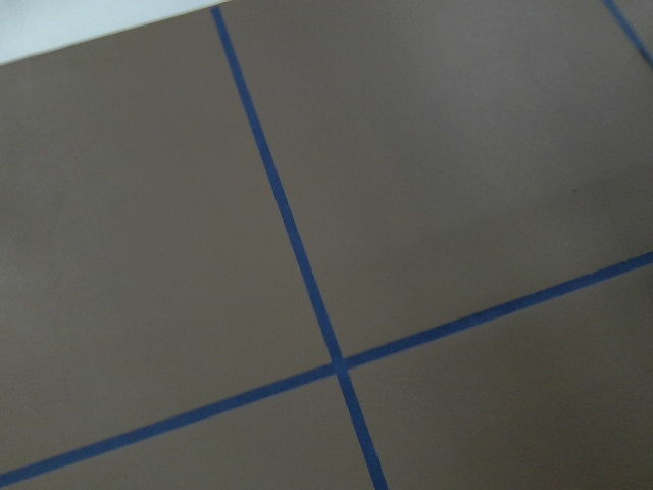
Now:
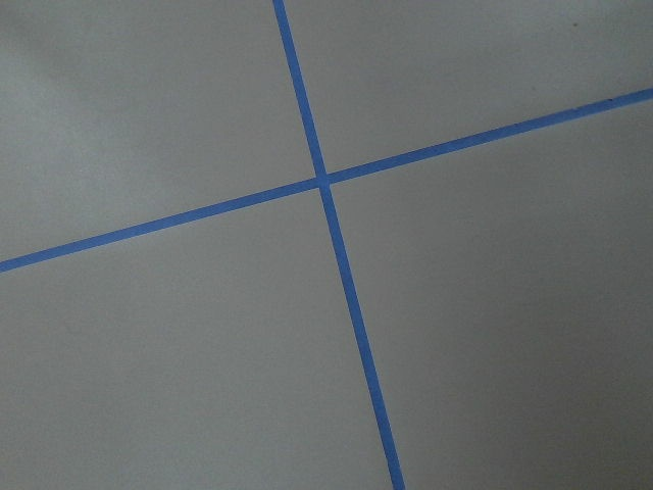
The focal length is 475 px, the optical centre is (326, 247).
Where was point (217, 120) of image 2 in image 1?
[216, 304]
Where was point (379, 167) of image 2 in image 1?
[399, 348]
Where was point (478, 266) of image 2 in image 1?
[522, 456]
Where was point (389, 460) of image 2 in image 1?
out of view
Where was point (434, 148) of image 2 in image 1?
[455, 323]
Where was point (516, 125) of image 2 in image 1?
[536, 293]
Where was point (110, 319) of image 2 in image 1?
out of view
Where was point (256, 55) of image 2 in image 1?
[256, 231]
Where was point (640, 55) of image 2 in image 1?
[641, 217]
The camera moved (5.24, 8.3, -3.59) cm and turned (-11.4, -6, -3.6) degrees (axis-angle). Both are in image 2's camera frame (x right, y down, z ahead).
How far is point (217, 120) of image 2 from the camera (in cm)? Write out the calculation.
Match in image 1: (216, 304)
Lens distortion: small
Without the rotation = (216, 304) rotated by (11.4, 6, 3.6) degrees = (267, 204)
Shift in y = 204 − 120 = 84 px
Pixels from centre = 204 − 247 = -43 px
Depth = (focal length × move down − pixels from centre × move ahead) ÷ shift = (475 × 8.3 − (-43) × (-3.59)) ÷ 84 = (3942.5 − 154.37) ÷ 84 = 3788.13 ÷ 84 = 45.1 cm
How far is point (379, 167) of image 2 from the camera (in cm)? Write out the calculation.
Match in image 1: (399, 348)
Lens distortion: small
Without the rotation = (399, 348) rotated by (11.4, 6, 3.6) degrees = (445, 259)
Shift in y = 259 − 167 = 92 px
Pixels from centre = 259 − 247 = 12 px
Depth = (focal length × move down − pixels from centre × move ahead) ÷ shift = (475 × 8.3 − 12 × (-3.59)) ÷ 92 = (3942.5 − (-43.08)) ÷ 92 = 3985.58 ÷ 92 = 43.3 cm
